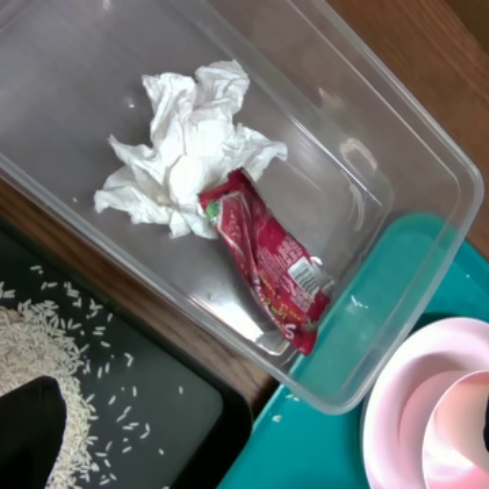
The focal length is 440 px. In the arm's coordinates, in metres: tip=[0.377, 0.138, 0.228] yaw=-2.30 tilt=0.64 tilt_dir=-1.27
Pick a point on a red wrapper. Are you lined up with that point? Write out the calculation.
Red wrapper: pixel (280, 272)
Spot straight below the gripper: (157, 318)
Error right in the image ≈ 0.082 m
Error up in the image ≈ 0.033 m
Image right, in the arm's axes = (cos(yaw), sin(yaw)) = (cos(-2.30), sin(-2.30)) = (-0.666, -0.746)
Image up, in the arm's axes = (-sin(yaw), cos(yaw)) = (0.746, -0.666)
Move = error right × image right + error up × image up = 0.082 × (-0.666, -0.746) + 0.033 × (0.746, -0.666) = (-0.030, -0.083) m
Target = tip + move = (0.377, 0.138) + (-0.030, -0.083) = (0.347, 0.055) m
Length of the move = √((-0.030)² + (-0.083)²) = 0.088 m
Lined up (within 0.02 m)? 0.088 ≥ 0.02, so no
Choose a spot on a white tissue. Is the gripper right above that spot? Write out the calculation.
White tissue: pixel (201, 148)
Spot straight below the gripper: (157, 318)
Error right in the image ≈ 0.018 m
Error up in the image ≈ 0.109 m
Image right, in the arm's axes = (cos(yaw), sin(yaw)) = (cos(-2.30), sin(-2.30)) = (-0.666, -0.746)
Image up, in the arm's axes = (-sin(yaw), cos(yaw)) = (0.746, -0.666)
Move = error right × image right + error up × image up = 0.018 × (-0.666, -0.746) + 0.109 × (0.746, -0.666) = (0.069, -0.086) m
Target = tip + move = (0.377, 0.138) + (0.069, -0.086) = (0.446, 0.052) m
Length of the move = √(0.069² + (-0.086)²) = 0.110 m
Lined up (within 0.02 m)? 0.110 ≥ 0.02, so no
